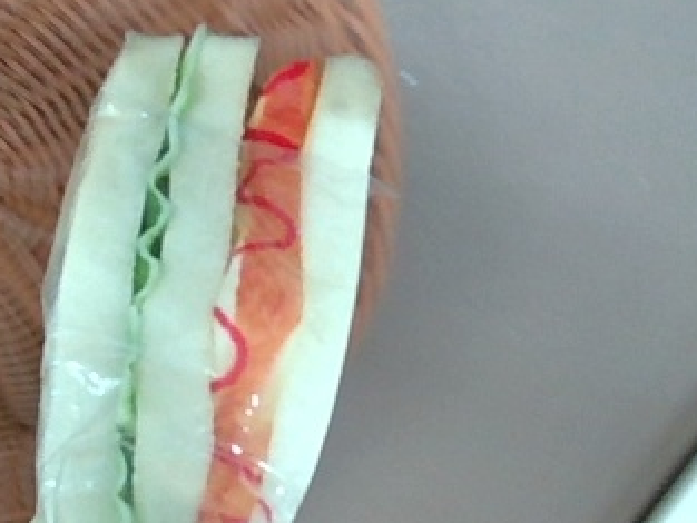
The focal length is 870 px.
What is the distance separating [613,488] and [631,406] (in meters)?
0.043

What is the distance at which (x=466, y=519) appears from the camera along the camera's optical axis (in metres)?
0.389

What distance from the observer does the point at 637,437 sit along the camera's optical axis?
1.267 ft

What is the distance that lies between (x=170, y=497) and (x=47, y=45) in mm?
199

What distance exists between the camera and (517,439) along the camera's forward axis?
376mm

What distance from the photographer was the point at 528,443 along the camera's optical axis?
37.8cm

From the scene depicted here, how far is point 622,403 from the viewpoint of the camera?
37.8 centimetres

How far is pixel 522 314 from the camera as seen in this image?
1.160ft

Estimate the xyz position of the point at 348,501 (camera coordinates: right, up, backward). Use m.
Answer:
(0.000, -0.105, -0.375)

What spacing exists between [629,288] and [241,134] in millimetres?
243

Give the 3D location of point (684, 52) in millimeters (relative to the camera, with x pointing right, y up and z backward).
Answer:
(116, 73, -323)

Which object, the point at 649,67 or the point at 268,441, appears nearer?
the point at 268,441

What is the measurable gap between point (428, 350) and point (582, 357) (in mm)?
64

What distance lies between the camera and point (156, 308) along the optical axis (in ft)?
0.444

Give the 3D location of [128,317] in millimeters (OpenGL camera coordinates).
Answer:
(-35, -9, -135)

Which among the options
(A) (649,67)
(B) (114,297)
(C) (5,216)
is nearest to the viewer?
(B) (114,297)

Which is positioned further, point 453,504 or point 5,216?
point 453,504

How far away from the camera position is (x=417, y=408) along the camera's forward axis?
0.363 metres

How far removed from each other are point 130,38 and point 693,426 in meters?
0.313

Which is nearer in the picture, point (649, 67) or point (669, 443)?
point (649, 67)

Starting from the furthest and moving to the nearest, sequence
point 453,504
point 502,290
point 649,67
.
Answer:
point 453,504, point 502,290, point 649,67

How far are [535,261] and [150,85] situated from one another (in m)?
0.220

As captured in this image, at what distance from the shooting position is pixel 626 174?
0.338 m
